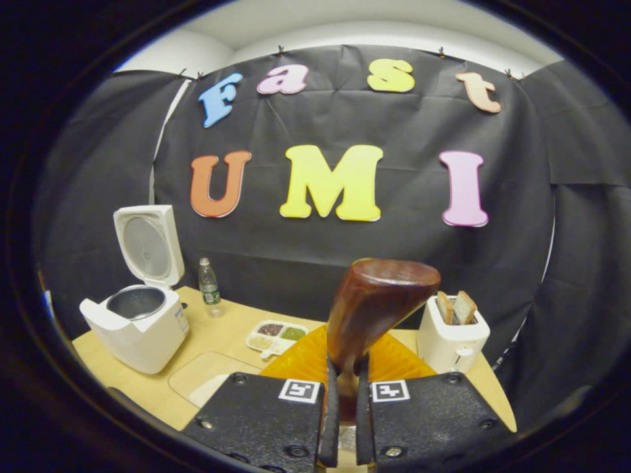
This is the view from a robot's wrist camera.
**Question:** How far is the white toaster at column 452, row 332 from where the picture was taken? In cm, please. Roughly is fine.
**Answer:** 31cm.

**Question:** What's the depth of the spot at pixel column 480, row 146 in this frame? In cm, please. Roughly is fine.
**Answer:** 53cm.

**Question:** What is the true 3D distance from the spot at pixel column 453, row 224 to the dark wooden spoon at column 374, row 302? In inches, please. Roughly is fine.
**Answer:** 27in.

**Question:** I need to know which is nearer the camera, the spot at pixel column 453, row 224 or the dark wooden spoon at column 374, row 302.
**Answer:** The dark wooden spoon at column 374, row 302.

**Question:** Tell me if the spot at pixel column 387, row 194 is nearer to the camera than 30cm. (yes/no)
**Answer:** No.

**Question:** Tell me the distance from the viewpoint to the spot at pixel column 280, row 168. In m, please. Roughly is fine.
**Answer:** 0.73m.

